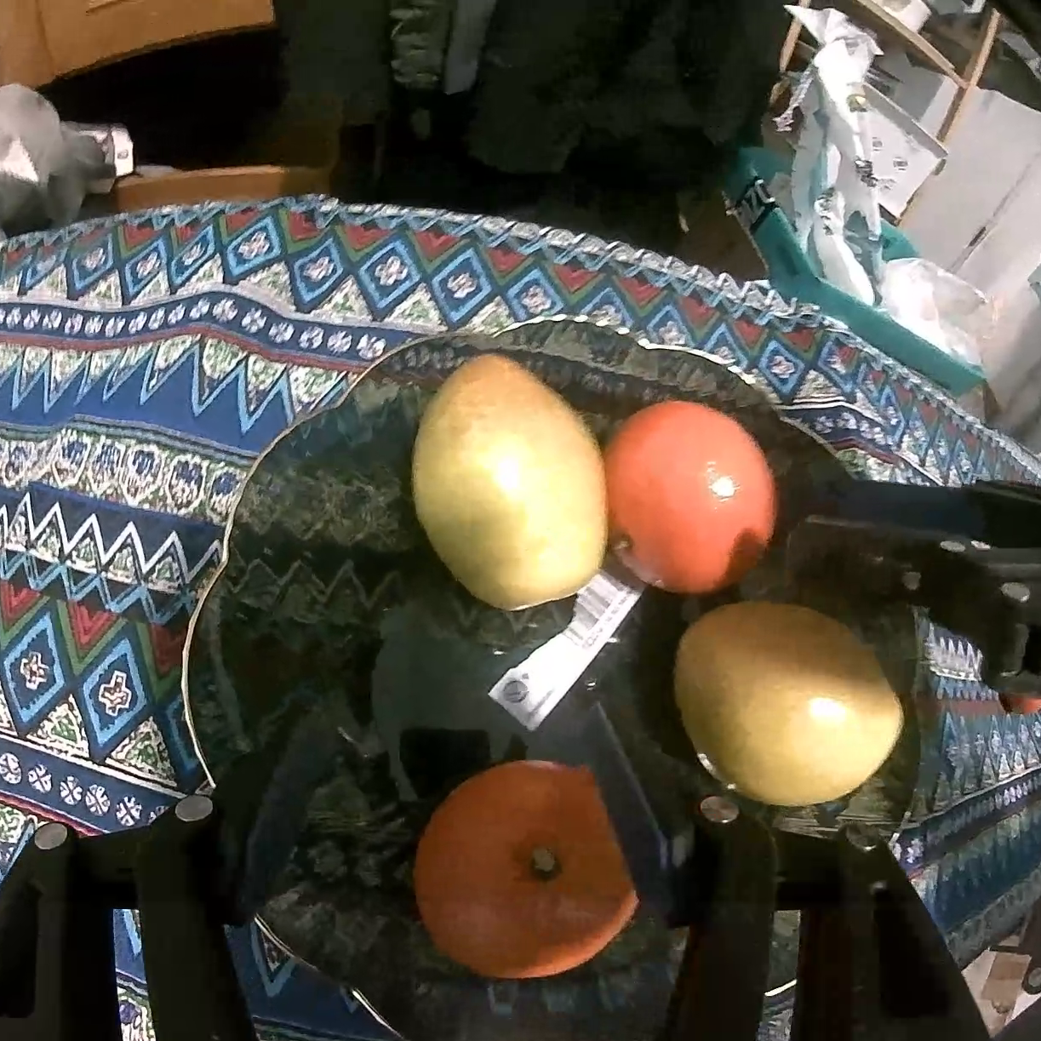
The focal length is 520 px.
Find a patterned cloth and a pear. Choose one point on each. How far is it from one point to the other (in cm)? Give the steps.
Patterned cloth: pixel (75, 406), depth ≈ 17.9 cm
Pear: pixel (509, 483), depth ≈ 13.9 cm
Offset across the image ≈ 19.0 cm
Depth offset = 17.9 − 13.9 = 4.0 cm
Straight-line distance = √(offset across the image² + depth offset²) = √(19.0² + 4.0²) = 19.4 cm
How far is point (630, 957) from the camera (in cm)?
13.7
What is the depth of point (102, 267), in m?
0.20
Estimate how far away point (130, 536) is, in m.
0.17
